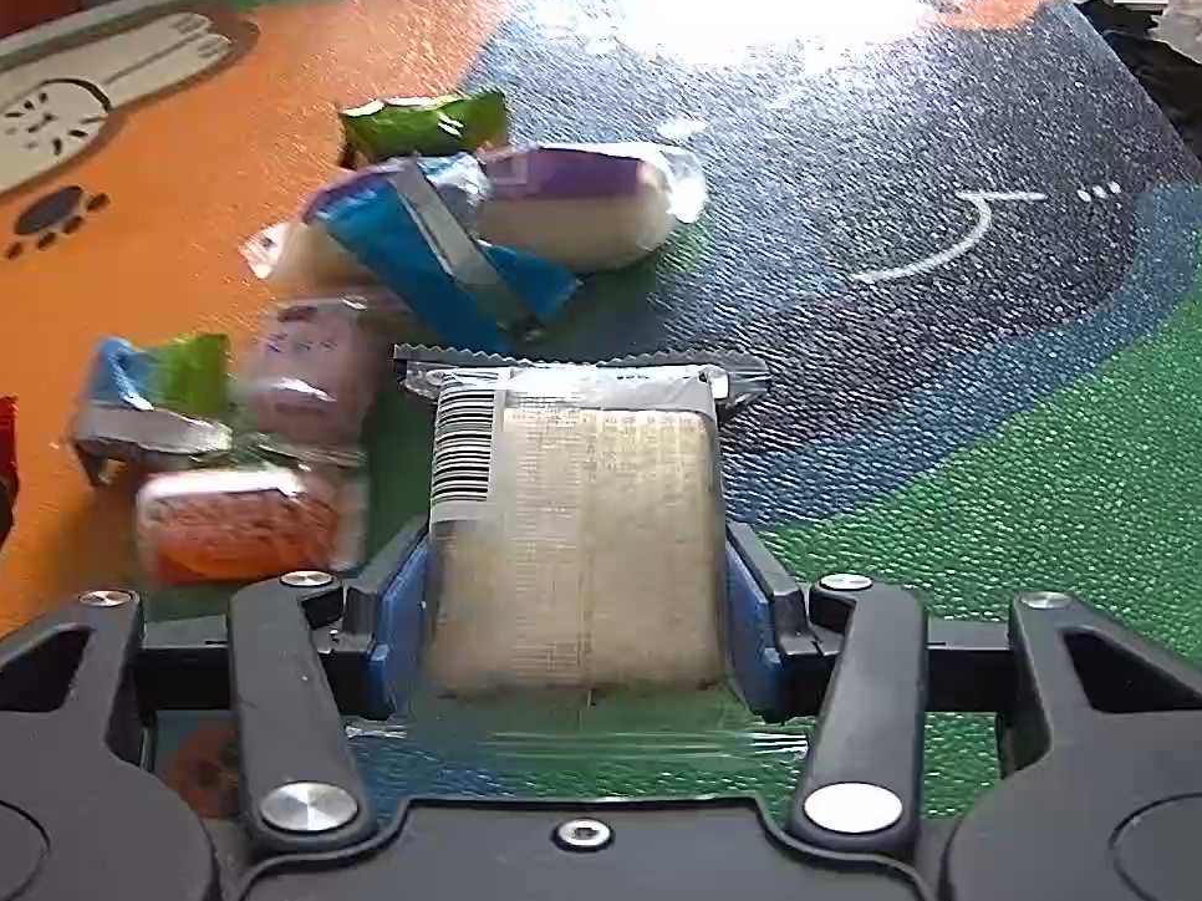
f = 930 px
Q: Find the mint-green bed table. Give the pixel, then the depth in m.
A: I don't see a mint-green bed table.
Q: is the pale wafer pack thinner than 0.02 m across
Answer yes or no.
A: No
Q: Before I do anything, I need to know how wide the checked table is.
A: I don't see the checked table anywhere in the frame.
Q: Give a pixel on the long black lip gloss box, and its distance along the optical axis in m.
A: I can't spot any long black lip gloss box.
